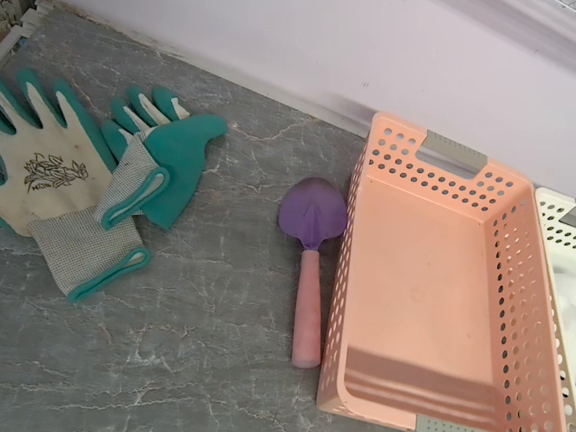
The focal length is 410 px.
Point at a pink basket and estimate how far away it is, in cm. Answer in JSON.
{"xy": [440, 347], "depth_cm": 43.7}
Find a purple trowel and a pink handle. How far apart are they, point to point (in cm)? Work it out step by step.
Purple trowel: at (314, 218), depth ≈ 42.2 cm
Pink handle: at (306, 332), depth ≈ 36.9 cm
Offset in the image plane ≈ 10.0 cm
Depth offset = 42.2 - 36.9 = 5.3 cm
Total distance = sqrt(offset in the image plane^2 + depth offset^2) = sqrt(10.0^2 + 5.3^2) = 11.3 cm
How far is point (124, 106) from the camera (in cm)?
39.6
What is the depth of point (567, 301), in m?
0.50
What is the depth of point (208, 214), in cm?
40.9
